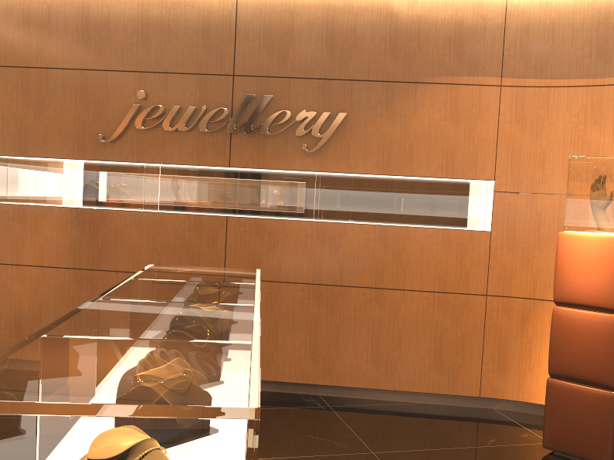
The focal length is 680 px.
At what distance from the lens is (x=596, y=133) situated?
202 inches

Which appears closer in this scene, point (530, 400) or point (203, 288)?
point (203, 288)

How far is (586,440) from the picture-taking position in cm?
433

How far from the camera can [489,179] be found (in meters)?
5.41

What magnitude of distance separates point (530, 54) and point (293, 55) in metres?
1.87

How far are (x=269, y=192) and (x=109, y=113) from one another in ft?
4.89

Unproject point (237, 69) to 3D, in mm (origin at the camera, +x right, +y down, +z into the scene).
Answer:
(-564, -1309, 5615)

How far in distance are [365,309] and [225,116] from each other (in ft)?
6.37

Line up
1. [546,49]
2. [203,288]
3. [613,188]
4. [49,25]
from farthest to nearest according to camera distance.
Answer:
[49,25], [546,49], [613,188], [203,288]

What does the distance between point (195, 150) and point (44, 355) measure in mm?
4196

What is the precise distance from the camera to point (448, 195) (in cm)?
546

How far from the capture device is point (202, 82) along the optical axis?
565 cm

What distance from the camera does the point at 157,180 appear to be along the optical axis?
5.73 meters

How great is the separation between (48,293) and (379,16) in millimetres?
3589

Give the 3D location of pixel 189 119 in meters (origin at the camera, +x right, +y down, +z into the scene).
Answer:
(-0.96, -0.91, 5.68)

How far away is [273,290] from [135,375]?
4.19 m

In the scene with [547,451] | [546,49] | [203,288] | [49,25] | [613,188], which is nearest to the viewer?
[203,288]

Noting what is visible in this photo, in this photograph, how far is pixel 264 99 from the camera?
18.2 feet

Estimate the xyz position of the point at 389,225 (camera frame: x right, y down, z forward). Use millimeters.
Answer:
(669, -34, 5519)

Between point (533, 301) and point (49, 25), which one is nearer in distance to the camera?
point (533, 301)

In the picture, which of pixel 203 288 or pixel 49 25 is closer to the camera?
pixel 203 288

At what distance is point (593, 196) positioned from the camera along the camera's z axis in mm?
4355

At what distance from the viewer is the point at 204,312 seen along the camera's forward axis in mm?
2282
